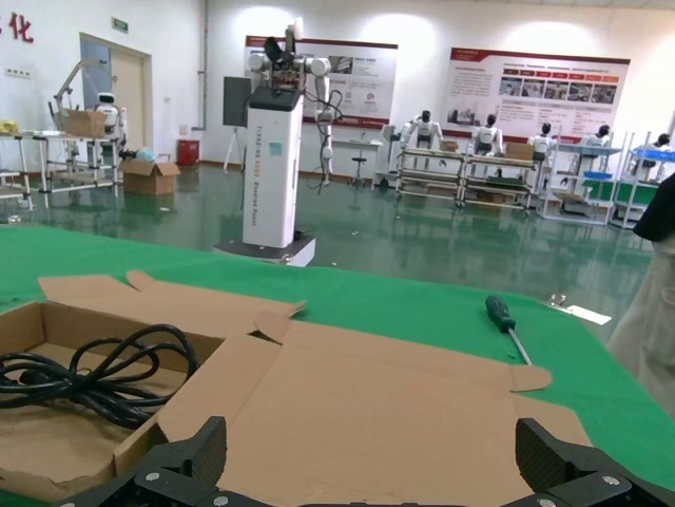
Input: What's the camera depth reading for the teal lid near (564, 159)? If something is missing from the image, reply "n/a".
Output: n/a
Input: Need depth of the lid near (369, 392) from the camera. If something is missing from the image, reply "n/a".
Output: 1.2ft.
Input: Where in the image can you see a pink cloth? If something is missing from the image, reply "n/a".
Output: n/a
